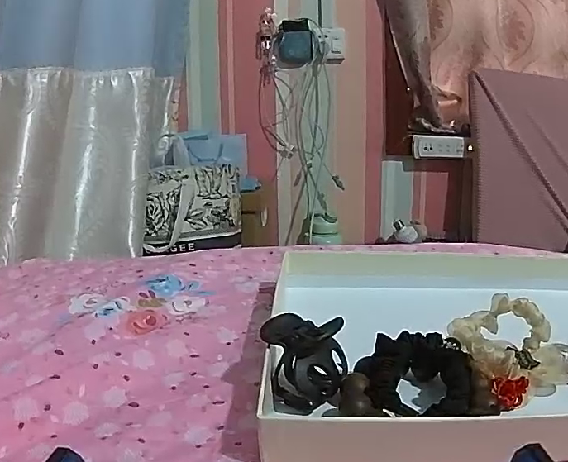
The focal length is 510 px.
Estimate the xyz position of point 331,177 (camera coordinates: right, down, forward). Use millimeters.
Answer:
(127, -148, 1390)

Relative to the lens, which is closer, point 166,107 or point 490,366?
point 490,366

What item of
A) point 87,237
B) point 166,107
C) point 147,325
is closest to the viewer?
point 147,325

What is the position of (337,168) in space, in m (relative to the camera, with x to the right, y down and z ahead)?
(0.145, -0.173, 1.389)

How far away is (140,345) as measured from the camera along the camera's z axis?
0.34 metres

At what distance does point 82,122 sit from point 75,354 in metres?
0.52

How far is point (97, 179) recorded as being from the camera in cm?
77.6

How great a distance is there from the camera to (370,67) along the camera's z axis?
4.341 ft

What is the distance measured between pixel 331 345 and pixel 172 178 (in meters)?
0.75

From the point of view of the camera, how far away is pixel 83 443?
241 millimetres

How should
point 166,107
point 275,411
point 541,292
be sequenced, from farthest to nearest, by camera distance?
point 166,107, point 541,292, point 275,411

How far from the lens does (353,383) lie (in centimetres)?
27.1

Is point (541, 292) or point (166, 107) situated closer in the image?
point (541, 292)

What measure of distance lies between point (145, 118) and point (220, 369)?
1.963ft

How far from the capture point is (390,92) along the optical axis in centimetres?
133.9

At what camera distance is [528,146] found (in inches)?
49.46

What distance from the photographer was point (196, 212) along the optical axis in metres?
0.99

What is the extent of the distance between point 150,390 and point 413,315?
21.1cm

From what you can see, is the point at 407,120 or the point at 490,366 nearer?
the point at 490,366

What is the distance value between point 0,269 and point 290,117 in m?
0.98

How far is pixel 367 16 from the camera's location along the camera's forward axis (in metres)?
1.29

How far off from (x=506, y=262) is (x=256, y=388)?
26.4cm

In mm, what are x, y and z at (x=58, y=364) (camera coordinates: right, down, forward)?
(-149, 84, 305)
